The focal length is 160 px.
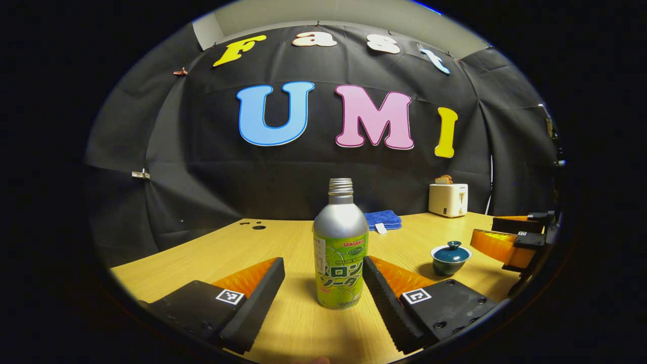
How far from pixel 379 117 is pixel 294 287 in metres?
0.703

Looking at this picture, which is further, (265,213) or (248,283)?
(265,213)

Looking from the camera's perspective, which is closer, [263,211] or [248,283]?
[248,283]

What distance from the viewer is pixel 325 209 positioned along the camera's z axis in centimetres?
17.0

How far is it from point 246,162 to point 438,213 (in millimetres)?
962

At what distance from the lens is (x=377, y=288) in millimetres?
91

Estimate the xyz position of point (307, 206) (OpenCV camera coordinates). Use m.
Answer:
(-0.068, 0.101, 0.674)

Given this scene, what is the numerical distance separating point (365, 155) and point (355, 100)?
26.9 centimetres

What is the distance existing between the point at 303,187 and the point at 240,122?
1.360 ft

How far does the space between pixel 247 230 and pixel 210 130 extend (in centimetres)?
51.7

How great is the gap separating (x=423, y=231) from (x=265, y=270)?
1.812 ft

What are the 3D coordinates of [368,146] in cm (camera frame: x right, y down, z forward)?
(18.8, -17.8, 63.1)

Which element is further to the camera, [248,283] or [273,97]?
[273,97]

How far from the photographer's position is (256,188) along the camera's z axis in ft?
2.096

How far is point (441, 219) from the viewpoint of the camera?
59.7 centimetres

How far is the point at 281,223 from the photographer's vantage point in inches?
25.76

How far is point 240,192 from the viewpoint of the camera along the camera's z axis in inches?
25.03

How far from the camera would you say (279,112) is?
1.872 ft

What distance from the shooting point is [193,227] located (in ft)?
1.802

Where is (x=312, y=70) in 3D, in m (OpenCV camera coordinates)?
(-0.047, -0.576, 0.545)

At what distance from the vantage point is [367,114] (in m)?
0.591
